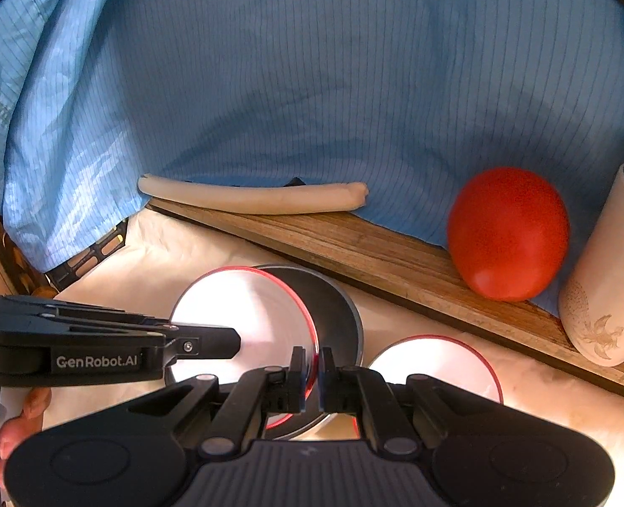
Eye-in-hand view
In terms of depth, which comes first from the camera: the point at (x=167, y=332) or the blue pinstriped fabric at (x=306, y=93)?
Pretty sure it's the point at (x=167, y=332).
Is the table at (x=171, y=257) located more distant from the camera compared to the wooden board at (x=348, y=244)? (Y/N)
Y
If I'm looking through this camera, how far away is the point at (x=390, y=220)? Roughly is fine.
Roughly 21 cm from the viewpoint.
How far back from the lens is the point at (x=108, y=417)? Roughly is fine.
I'd estimate 5 cm.
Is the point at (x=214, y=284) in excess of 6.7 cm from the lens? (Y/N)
Y
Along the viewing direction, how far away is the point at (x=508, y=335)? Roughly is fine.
It's roughly 15 cm from the lens.
